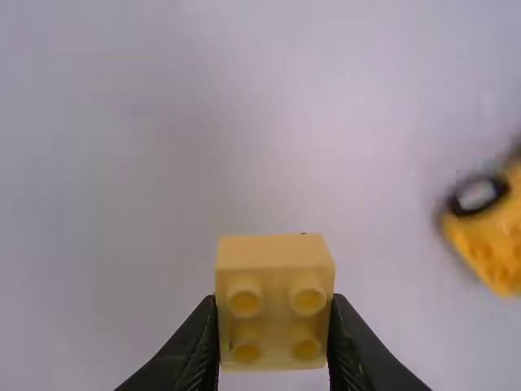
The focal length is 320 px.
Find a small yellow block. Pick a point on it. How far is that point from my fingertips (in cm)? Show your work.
Where the fingertips would meet: pixel (269, 314), depth ~ 9.5 cm
Small yellow block: pixel (273, 278), depth ~ 7.6 cm
Ahead = object depth - fingertip depth = 7.6 - 9.5 = -1.9 cm
Right of the fingertips ~ 0.1 cm
Down from the fingertips ~ -1.5 cm
Distance = sqrt(ahead**2 + right**2 + down**2) = sqrt((-1.9)**2 + 0.1**2 + (-1.5)**2) = 2.4 cm
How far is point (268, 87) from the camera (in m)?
0.15
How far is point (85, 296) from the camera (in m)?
0.17
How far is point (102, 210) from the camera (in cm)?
16.3
